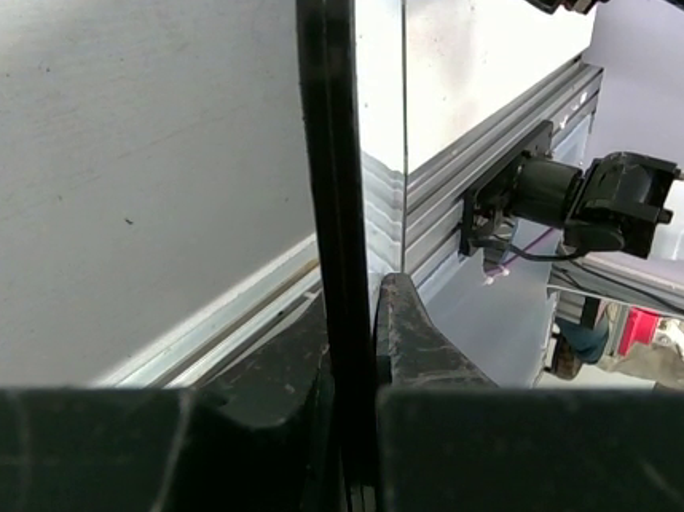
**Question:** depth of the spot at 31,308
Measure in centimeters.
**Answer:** That's 22.3 centimeters.

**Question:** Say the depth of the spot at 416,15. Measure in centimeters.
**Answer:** Looks like 36.5 centimeters.

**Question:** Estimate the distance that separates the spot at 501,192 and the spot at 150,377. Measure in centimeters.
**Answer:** Looks like 38.4 centimeters.

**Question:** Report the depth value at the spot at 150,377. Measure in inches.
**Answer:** 11.2 inches, roughly.

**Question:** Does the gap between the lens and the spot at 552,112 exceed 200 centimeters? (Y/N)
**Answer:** N

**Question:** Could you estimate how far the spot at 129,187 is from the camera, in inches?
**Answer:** Estimated at 9.4 inches.

